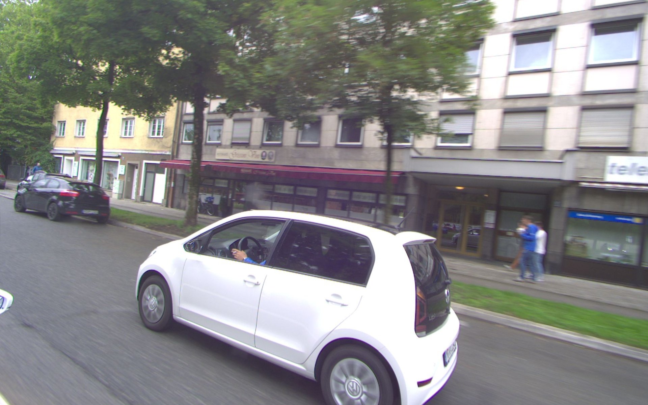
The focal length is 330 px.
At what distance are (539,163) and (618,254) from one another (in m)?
4.22

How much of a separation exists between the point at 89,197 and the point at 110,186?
669 inches

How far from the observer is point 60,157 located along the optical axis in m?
30.1

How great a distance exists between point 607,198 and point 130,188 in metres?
27.4

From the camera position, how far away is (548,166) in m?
10.5

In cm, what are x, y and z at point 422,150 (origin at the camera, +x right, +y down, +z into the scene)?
(403, -246, 1380)

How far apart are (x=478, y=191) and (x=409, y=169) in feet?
19.0

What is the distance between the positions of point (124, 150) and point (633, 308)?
28693 mm

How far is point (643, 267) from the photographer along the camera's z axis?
10.3 metres

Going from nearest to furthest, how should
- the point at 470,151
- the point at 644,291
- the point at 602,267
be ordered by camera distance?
1. the point at 644,291
2. the point at 602,267
3. the point at 470,151

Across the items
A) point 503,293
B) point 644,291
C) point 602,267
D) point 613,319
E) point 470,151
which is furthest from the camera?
point 470,151

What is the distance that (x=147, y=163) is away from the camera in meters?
23.6

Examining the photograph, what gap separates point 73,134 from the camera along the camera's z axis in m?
28.9

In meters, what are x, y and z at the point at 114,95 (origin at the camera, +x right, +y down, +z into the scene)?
(-9.12, -4.83, 14.43)

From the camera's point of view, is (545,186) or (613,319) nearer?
(613,319)

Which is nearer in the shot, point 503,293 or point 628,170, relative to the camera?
point 503,293

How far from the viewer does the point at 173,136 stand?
71.4 feet

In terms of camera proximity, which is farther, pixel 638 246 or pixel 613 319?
pixel 638 246

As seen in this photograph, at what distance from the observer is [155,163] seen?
22955mm

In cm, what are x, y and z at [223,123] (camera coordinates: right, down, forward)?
(-601, -502, 1970)

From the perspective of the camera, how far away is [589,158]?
36.4 feet

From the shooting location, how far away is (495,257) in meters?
14.5

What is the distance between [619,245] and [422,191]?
22.4 feet
